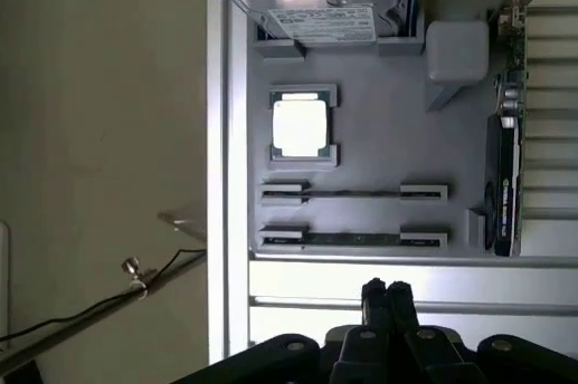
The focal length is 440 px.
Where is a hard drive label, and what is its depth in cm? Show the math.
Location: (322, 25)
Edges: (281, 27), (374, 24)
Apparent size = √((374 - 281)² + (27 - 24)²) = 93 px
Real size ≈ 6.2 cm
Distance = focal length × real size / apparent size = 440 × 6.2 / 93 = 29.3 cm
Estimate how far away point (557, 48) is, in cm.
33.9
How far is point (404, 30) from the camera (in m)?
0.308
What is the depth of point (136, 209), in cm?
128.5
